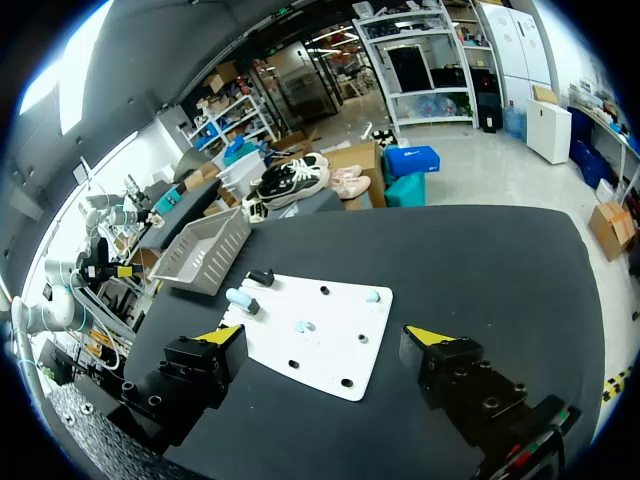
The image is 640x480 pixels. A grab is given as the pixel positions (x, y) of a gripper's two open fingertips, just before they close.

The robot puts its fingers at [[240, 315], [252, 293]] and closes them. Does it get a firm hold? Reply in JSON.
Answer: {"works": true}

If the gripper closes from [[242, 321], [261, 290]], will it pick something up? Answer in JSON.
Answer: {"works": true}

